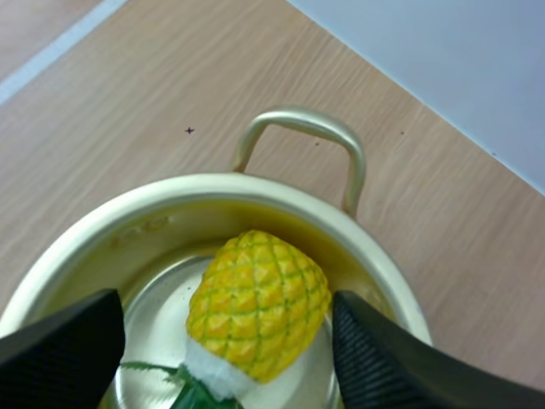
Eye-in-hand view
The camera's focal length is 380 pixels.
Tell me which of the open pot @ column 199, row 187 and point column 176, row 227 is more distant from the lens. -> Point column 176, row 227
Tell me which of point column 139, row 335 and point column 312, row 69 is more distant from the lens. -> Point column 312, row 69
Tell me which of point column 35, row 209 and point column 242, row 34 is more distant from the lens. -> Point column 242, row 34
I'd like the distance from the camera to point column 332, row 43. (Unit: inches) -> 10.1 inches
